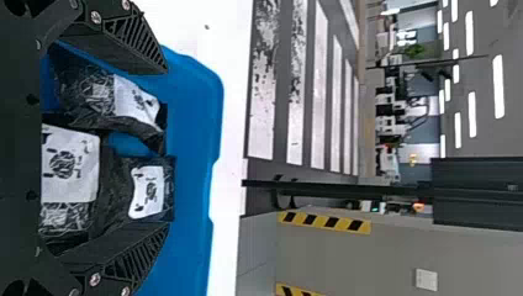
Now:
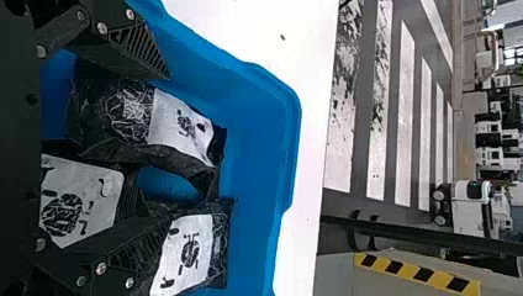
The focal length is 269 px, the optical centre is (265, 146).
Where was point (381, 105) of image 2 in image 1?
[299, 79]
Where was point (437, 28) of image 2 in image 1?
[346, 7]
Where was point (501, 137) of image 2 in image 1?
[393, 107]
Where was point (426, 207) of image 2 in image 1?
[336, 169]
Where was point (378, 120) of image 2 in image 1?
[296, 93]
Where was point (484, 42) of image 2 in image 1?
[383, 24]
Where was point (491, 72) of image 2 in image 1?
[387, 51]
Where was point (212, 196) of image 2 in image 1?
[162, 152]
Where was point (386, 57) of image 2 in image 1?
[303, 33]
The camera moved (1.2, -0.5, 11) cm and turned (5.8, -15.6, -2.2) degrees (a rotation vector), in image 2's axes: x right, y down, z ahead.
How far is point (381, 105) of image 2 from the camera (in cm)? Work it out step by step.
Same point in image 1: (299, 79)
Lens distortion: small
Without the rotation = (299, 79) rotated by (-5.8, 15.6, 2.2) degrees = (379, 106)
Disparity in x = 379 − 381 = -2 px, too small to triangulate
Estimated depth ≈ 270.1 cm
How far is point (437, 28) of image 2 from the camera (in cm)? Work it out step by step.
Same point in image 1: (346, 7)
Lens distortion: small
Without the rotation = (346, 7) rotated by (-5.8, 15.6, 2.2) degrees = (434, 29)
Disparity in x = 434 − 437 = -3 px, too small to triangulate
Estimated depth ≈ 472.7 cm
